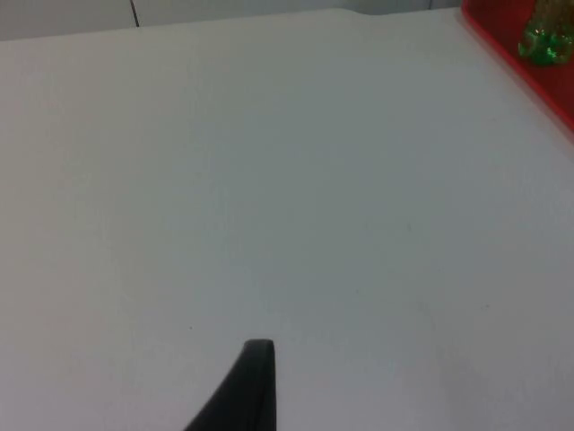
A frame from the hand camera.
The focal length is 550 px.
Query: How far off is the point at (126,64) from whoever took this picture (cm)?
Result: 68
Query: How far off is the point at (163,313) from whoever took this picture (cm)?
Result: 45
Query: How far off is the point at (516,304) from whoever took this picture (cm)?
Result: 45
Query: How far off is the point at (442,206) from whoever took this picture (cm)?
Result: 52
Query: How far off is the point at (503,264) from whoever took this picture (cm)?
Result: 48
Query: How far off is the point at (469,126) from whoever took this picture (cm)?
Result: 59
